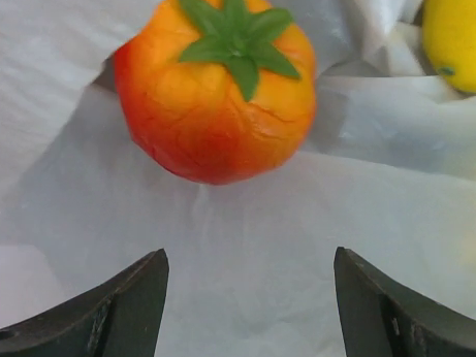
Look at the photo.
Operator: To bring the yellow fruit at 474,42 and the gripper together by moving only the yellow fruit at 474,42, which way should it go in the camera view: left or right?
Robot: left
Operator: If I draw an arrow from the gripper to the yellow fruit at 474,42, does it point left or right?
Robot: right
